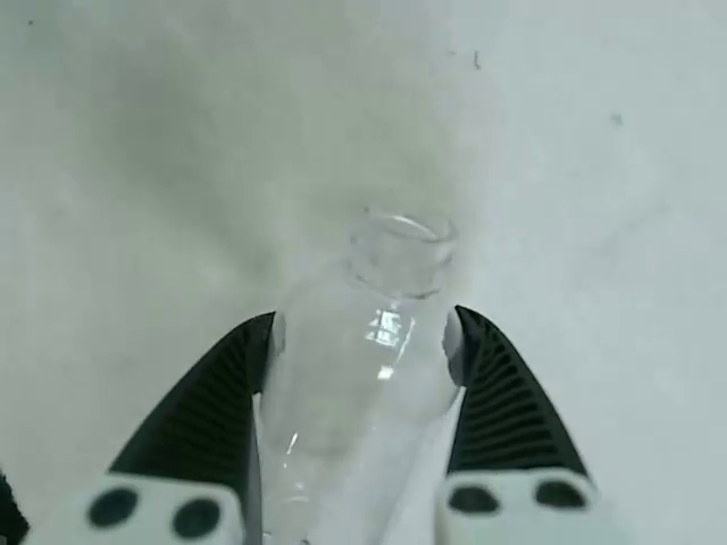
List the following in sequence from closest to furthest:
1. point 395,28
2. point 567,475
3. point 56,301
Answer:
1. point 567,475
2. point 395,28
3. point 56,301

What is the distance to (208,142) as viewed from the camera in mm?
127

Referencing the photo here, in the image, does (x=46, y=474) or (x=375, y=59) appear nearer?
(x=375, y=59)

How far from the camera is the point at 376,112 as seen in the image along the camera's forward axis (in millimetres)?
119

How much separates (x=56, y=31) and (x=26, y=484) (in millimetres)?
165

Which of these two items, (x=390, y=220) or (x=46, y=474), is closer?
(x=390, y=220)

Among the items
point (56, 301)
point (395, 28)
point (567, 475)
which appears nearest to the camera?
point (567, 475)

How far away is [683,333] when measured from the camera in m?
0.134

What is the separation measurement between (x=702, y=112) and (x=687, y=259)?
0.035 metres

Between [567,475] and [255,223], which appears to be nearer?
[567,475]

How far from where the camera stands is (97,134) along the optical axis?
0.428 feet

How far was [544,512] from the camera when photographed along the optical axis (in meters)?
0.073

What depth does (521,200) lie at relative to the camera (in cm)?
12.4

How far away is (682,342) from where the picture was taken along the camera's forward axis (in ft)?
0.445

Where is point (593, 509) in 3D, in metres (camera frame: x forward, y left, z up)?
(0.074, -0.032, -0.034)

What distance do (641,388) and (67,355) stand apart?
0.565 feet

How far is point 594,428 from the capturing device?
15.1 centimetres

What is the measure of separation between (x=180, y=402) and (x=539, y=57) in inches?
4.00

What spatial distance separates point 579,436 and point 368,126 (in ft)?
0.356

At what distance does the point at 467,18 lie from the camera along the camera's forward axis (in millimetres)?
109

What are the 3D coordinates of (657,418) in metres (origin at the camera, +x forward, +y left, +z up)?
(0.147, -0.081, -0.041)

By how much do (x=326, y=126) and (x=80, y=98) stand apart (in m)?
0.062

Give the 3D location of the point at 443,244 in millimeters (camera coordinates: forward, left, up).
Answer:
(130, -18, 7)
